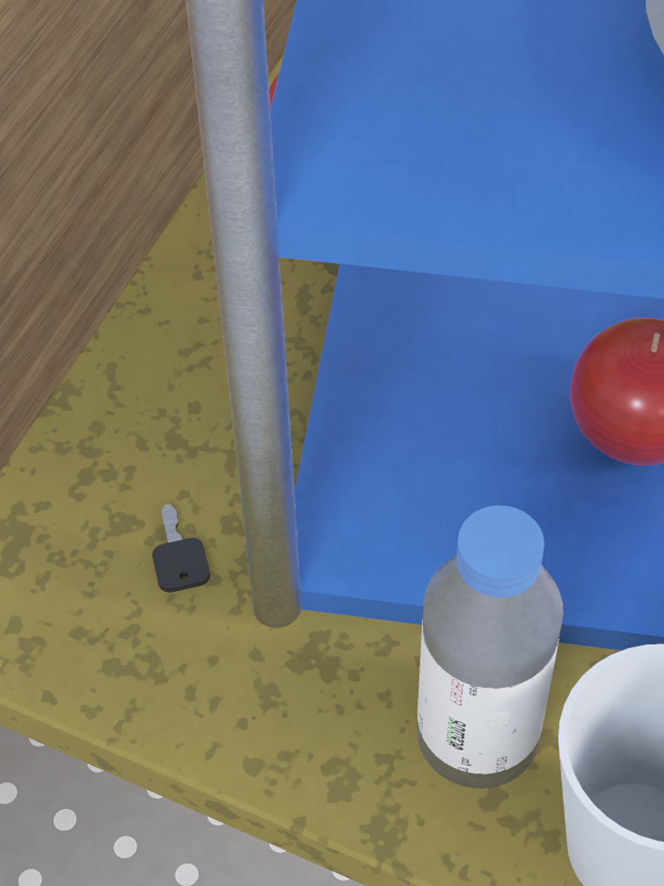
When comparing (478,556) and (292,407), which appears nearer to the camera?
(478,556)

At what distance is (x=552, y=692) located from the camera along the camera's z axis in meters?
0.75

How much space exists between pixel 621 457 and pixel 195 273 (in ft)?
0.80

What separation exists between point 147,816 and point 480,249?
1.06 metres

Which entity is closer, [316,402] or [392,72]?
[392,72]

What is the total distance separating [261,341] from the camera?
60.1 cm

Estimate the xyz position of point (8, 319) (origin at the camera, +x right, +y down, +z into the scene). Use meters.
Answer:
(-0.250, -0.095, 1.354)

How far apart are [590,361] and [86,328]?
0.80 meters

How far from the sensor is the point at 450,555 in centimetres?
76.8

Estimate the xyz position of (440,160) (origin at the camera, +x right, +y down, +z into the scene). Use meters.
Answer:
(0.036, -0.093, 0.578)

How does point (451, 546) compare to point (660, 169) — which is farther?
point (451, 546)

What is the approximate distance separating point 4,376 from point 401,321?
0.61 m

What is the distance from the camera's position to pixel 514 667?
63.7cm

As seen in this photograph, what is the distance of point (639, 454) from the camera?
763 mm

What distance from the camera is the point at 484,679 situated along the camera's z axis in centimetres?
64.3

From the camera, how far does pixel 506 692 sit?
25.68 inches

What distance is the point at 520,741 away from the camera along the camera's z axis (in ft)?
2.28
